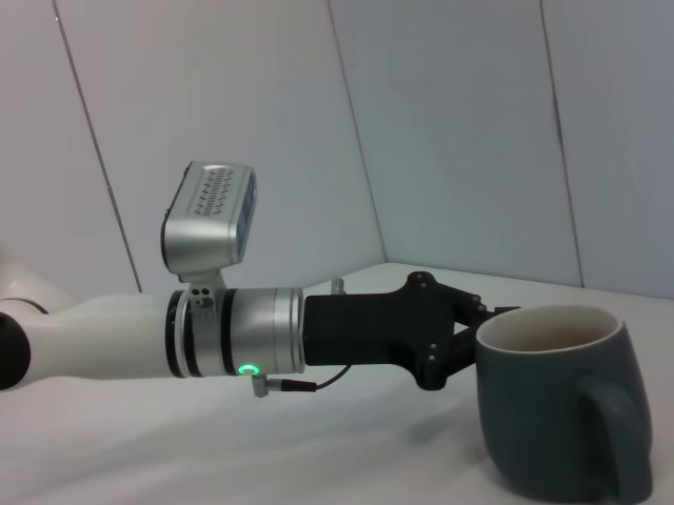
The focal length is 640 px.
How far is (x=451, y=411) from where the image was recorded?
485 mm

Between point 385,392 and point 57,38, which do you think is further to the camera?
point 57,38

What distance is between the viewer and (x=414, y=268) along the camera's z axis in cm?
96.6

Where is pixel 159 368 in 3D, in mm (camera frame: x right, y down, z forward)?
(-122, 76, 424)

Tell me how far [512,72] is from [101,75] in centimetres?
53.5

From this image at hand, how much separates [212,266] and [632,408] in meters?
0.238

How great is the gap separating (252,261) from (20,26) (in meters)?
0.436

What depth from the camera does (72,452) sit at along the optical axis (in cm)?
56.2

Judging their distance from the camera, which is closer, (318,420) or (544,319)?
(544,319)

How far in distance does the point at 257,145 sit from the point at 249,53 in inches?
5.31

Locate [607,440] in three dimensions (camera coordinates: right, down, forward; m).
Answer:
(0.123, 0.088, 0.303)

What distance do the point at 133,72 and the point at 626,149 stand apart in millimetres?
636

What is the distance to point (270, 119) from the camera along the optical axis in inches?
38.27

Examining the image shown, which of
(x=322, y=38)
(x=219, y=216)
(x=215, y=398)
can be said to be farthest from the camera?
(x=322, y=38)

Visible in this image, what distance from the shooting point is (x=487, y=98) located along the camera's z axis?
2.449 ft

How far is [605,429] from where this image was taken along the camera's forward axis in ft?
0.994

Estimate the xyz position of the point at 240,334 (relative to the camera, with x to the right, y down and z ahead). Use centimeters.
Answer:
(-6.7, 5.2, 41.5)

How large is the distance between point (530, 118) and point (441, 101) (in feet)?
0.500

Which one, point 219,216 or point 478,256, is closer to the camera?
point 219,216

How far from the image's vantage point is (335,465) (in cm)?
44.4

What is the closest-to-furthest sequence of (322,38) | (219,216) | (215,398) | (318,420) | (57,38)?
(219,216)
(318,420)
(215,398)
(57,38)
(322,38)

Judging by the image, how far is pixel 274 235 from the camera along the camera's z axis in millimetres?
993

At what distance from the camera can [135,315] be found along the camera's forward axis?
1.390 ft
